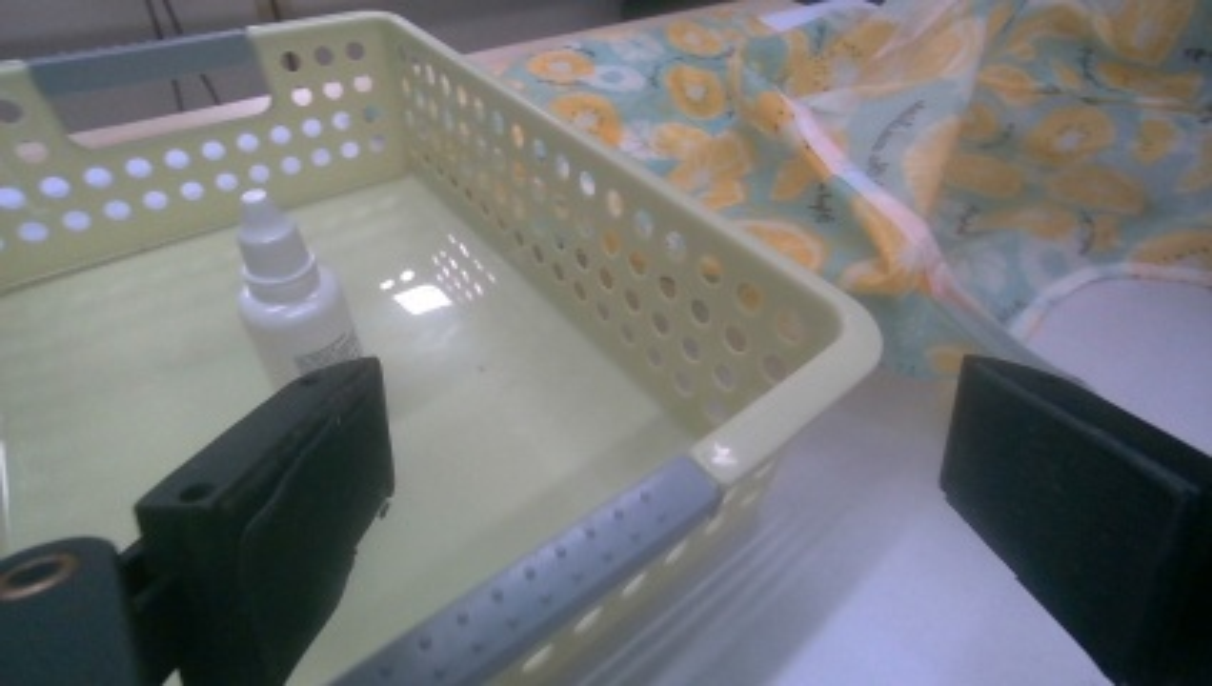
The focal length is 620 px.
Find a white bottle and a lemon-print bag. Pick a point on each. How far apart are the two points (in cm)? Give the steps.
White bottle: pixel (295, 318), depth ≈ 18.6 cm
Lemon-print bag: pixel (873, 118), depth ≈ 19.7 cm
Gap in the image plane ≈ 19.0 cm
Depth gap = 19.7 − 18.6 = 1.1 cm
Distance = √(gap in the image plane² + depth gap²) = √(19.0² + 1.1²) = 19.0 cm
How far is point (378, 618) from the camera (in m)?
0.176
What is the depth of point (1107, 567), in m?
0.068
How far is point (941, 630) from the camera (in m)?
0.182
